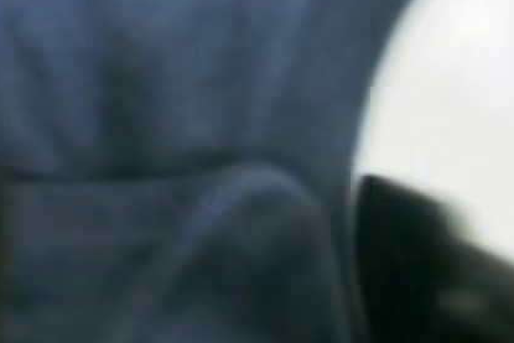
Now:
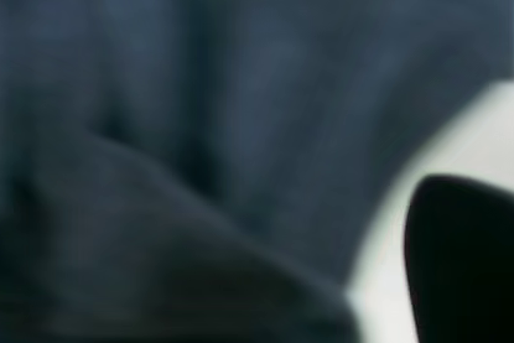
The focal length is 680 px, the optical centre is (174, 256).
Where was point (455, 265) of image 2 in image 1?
on the gripper
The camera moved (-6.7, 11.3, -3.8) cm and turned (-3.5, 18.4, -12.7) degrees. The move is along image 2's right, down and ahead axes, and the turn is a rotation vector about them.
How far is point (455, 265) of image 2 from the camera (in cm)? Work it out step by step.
Match in image 1: it moves with the camera, so can't triangulate
Depth by eye ~ 8.4 cm
